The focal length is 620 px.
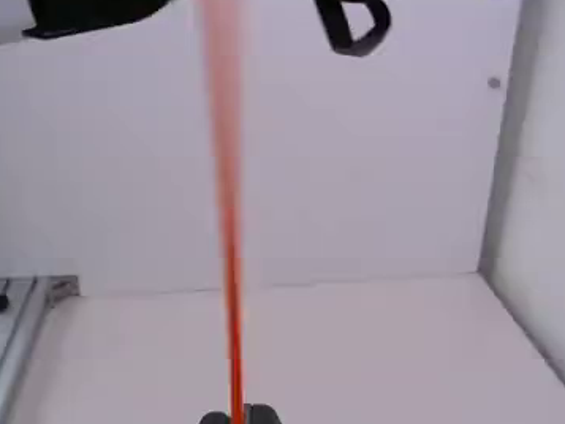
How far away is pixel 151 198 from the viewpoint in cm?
87.0

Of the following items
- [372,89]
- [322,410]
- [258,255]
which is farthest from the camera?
[258,255]

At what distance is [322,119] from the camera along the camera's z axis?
33.74 inches

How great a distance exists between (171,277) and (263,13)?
405 mm

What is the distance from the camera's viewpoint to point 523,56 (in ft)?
2.836

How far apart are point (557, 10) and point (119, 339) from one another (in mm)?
710

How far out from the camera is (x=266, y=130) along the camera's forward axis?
0.852m

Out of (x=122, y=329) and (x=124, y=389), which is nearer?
(x=124, y=389)

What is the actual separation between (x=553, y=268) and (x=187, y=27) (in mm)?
567

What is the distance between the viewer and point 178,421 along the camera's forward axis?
705mm

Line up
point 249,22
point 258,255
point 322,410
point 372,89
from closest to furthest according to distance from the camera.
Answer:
point 322,410 < point 249,22 < point 372,89 < point 258,255

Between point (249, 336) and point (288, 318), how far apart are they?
69 mm

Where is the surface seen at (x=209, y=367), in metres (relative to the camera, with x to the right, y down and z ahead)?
(-0.094, 0.200, 0.790)

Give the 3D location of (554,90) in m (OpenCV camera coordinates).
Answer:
(0.347, -0.155, 0.819)

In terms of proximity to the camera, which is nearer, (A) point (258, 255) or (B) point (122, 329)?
(B) point (122, 329)

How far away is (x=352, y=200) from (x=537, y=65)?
0.305 meters

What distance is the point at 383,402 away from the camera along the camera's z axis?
74.3 centimetres

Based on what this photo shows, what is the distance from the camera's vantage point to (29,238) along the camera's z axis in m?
0.871

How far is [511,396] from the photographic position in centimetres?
75.9

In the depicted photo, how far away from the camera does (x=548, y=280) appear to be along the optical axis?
0.847 metres

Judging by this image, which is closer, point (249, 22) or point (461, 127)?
point (249, 22)

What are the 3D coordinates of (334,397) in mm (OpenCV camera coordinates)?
(61, 222, 745)

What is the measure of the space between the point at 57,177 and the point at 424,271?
0.568 meters
